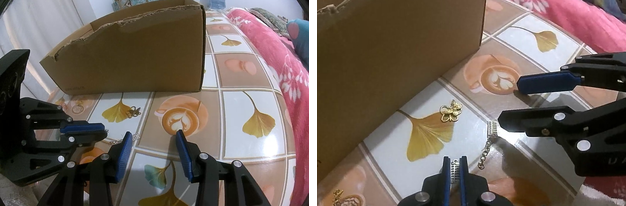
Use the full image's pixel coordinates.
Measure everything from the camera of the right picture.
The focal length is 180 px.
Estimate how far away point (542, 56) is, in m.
0.190
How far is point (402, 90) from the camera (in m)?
0.141
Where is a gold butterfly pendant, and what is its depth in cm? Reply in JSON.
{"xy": [451, 114], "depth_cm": 15.1}
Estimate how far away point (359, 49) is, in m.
0.086
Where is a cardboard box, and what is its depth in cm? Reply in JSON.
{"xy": [351, 48], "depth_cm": 8.1}
